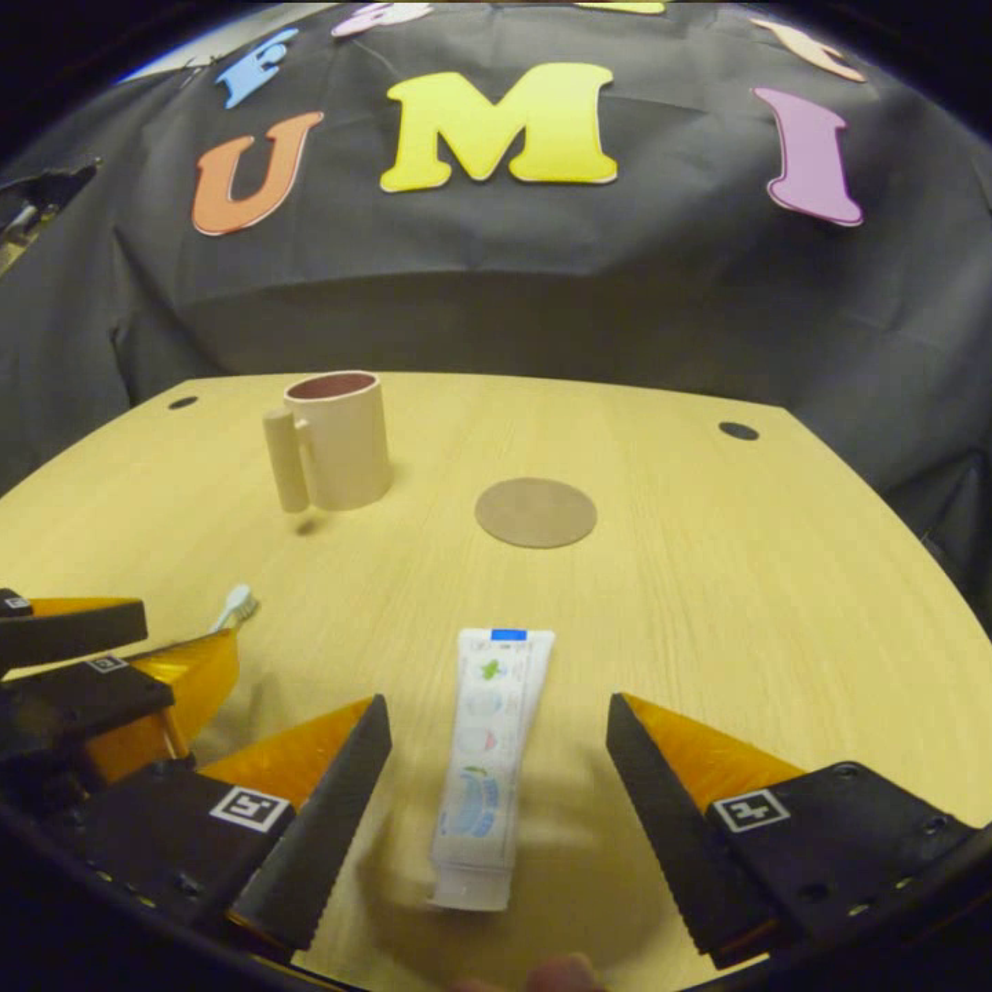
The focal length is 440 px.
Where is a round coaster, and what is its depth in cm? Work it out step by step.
Position in the image: (532, 511)
Edges: (476, 513), (595, 513)
Apparent size = 595 - 476 = 119 px
Real size ≈ 8.7 cm
Distance from the camera = focal length · real size / apparent size = 440 · 8.7 / 119 = 32.2 cm
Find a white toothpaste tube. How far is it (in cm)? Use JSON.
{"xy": [500, 656], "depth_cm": 19.7}
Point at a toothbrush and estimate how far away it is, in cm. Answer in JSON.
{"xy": [237, 608], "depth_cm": 21.0}
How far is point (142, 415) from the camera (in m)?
0.519
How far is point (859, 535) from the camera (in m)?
0.294
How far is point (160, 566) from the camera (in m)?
0.242
